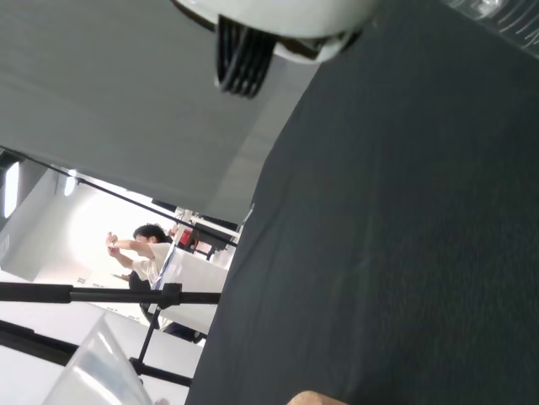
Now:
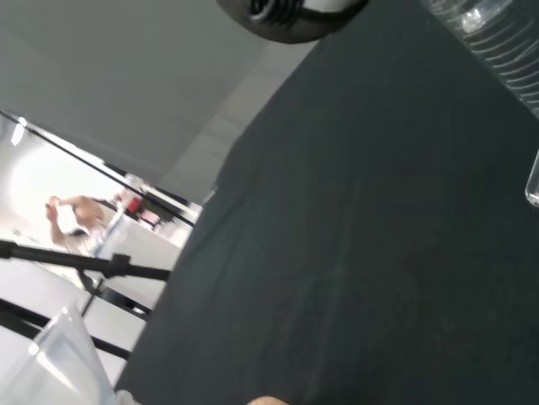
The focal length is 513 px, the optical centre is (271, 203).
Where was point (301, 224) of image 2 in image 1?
[329, 224]
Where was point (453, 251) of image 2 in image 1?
[466, 221]
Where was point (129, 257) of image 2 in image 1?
[180, 285]
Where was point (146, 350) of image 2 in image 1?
[205, 372]
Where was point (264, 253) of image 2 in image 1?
[299, 258]
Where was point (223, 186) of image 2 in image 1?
[259, 203]
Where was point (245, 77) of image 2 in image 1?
[269, 94]
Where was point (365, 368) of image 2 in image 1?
[396, 351]
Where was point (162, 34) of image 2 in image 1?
[183, 67]
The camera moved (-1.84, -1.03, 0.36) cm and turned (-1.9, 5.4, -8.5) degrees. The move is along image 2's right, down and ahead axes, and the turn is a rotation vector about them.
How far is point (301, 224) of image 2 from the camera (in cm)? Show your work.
Same point in image 1: (329, 224)
Lens distortion: small
With the camera's turn undone = (329, 224) rotated by (1.9, -5.4, 8.5) degrees = (278, 212)
Shift in x = 278 - 301 = -23 px
Pixels from centre = 278 - 271 = 7 px
Depth = (focal length * move right - pixels from centre * move ahead) / shift = (513 * (-1.84) - 7 * 0.36) / (-23) = (-943.92 - 2.52) / (-23) = -946.44 / (-23) = 41.1 cm
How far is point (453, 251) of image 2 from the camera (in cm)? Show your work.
Same point in image 1: (466, 221)
Lens distortion: small
With the camera's turn undone = (466, 221) rotated by (1.9, -5.4, 8.5) degrees = (409, 228)
Shift in x = 409 - 453 = -44 px
Pixels from centre = 409 - 271 = 138 px
Depth = (focal length * move right - pixels from centre * move ahead) / shift = (513 * (-1.84) - 138 * 0.36) / (-44) = (-943.92 - 49.68) / (-44) = -993.6 / (-44) = 22.6 cm
